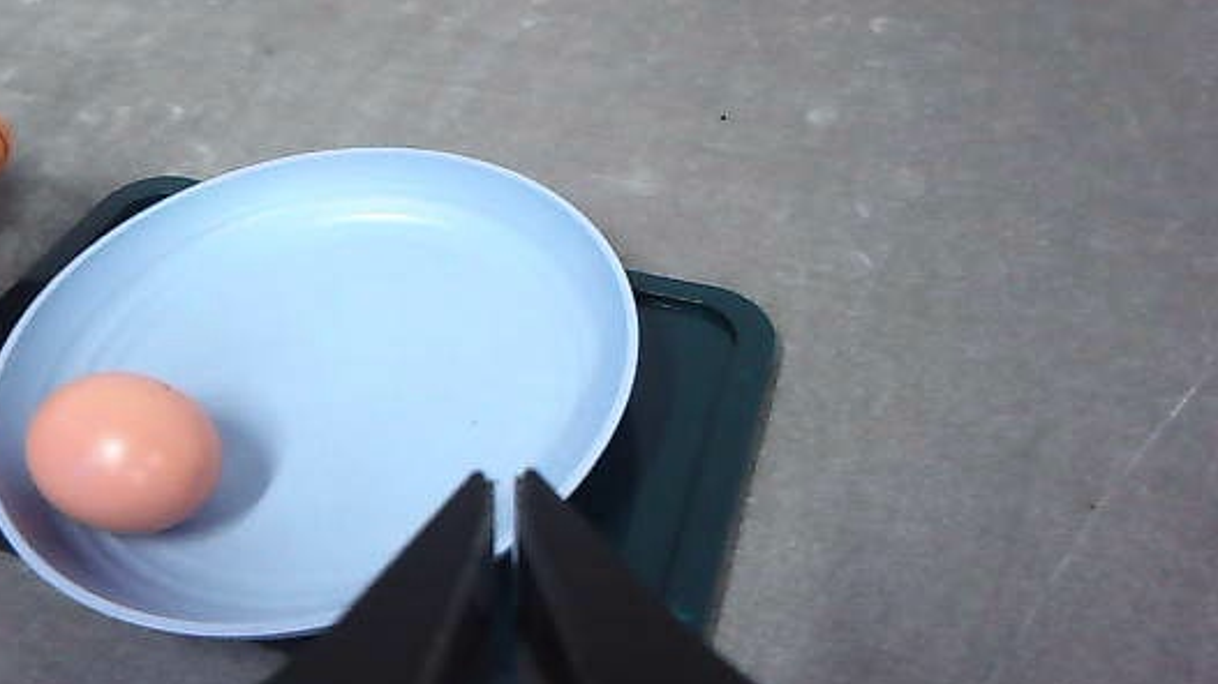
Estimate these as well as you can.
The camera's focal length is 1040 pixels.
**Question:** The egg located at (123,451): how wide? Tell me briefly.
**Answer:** 2.0 inches, roughly.

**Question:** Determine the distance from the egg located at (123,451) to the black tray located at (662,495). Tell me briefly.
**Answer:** About 6.0 inches.

